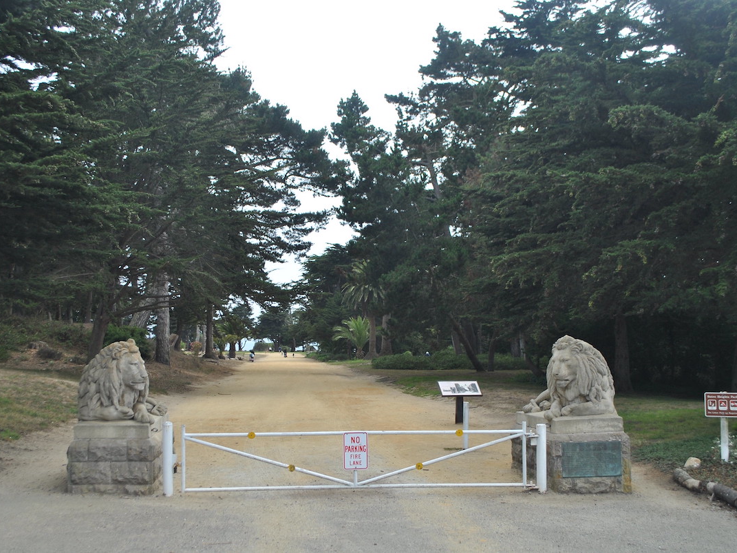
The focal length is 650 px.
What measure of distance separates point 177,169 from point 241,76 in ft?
60.1

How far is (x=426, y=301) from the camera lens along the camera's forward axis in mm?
29481

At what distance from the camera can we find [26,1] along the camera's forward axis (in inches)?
447

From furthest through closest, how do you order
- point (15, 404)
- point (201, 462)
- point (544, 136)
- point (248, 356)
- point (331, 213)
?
point (248, 356), point (331, 213), point (544, 136), point (15, 404), point (201, 462)

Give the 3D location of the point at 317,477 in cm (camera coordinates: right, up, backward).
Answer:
(-68, -267, -866)

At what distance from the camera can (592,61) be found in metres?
17.6

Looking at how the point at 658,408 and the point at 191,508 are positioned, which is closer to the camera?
the point at 191,508

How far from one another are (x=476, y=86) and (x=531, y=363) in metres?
20.6

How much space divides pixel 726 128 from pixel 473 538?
1190 centimetres

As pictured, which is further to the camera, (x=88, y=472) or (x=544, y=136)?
(x=544, y=136)

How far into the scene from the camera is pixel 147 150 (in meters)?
24.1

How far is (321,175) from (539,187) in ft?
75.9

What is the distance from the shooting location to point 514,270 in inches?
691

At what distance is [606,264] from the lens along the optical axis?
15.2 m

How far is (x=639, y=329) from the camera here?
23.9m

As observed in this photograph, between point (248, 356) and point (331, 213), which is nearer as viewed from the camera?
point (331, 213)

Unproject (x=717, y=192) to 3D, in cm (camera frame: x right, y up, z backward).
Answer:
(791, 190, -1485)

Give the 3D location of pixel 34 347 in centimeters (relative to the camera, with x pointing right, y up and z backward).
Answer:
(-1353, -287, -2627)

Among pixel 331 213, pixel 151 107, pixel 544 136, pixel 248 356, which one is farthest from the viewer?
pixel 248 356

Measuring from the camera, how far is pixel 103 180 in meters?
13.7

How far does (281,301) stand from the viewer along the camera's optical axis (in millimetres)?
28837

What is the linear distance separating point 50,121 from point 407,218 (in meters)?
22.8

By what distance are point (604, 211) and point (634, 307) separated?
8.43 feet
